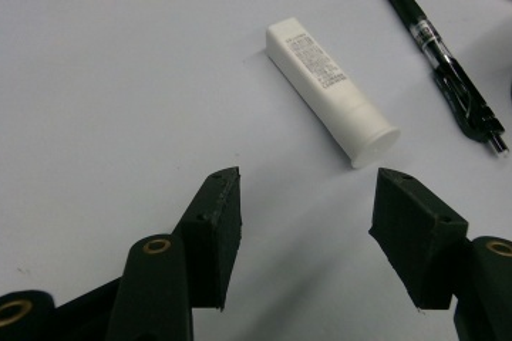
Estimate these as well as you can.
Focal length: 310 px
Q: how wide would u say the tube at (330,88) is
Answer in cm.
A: 2.3 cm
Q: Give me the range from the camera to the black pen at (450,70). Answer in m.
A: 0.172 m
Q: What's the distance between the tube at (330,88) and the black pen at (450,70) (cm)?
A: 7.6 cm
